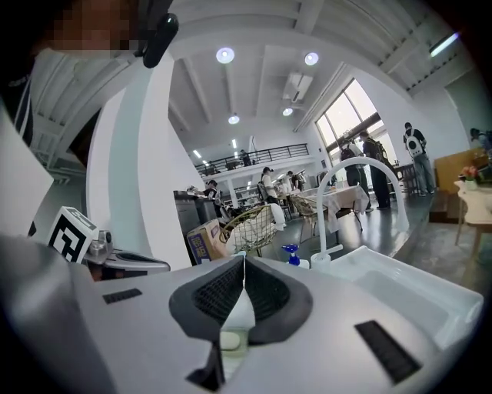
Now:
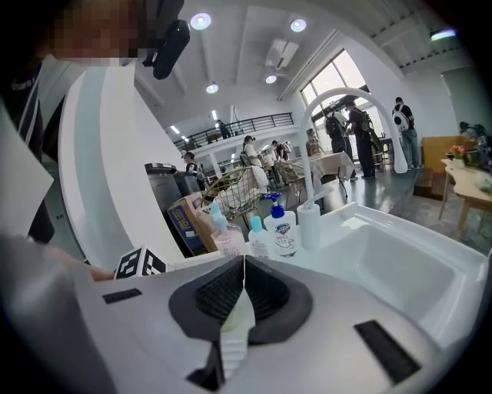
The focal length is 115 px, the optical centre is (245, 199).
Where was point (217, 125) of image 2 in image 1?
[236, 153]
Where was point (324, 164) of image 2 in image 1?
[339, 198]
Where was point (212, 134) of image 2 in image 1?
[231, 161]
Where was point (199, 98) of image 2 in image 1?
[221, 127]
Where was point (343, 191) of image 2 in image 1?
[358, 224]
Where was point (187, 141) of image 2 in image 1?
[208, 166]
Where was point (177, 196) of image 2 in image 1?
[197, 223]
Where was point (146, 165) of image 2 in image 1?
[174, 192]
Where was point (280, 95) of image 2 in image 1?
[296, 126]
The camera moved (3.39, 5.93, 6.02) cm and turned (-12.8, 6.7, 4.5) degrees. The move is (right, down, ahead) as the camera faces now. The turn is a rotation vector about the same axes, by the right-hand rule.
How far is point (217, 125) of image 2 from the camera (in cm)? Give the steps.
Match in image 1: (236, 153)
Lens distortion: too large to triangulate
Depth by eye ≈ 518.2 cm
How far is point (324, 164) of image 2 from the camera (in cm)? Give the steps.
Match in image 1: (339, 198)
Lens distortion: too large to triangulate
Depth by eye ≈ 116.7 cm
